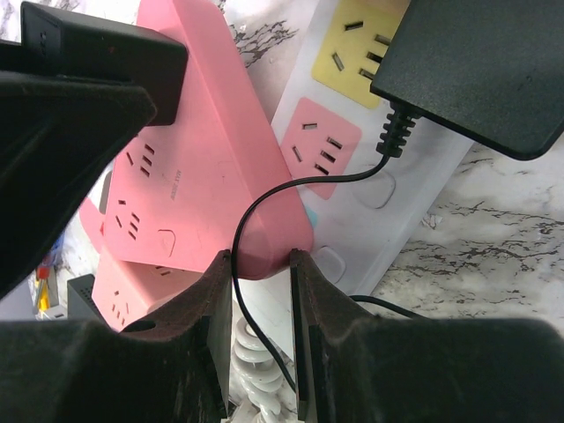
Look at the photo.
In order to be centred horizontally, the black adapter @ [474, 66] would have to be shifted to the left.
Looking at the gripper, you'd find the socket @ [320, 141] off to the right in this shot.
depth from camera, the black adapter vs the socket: closer
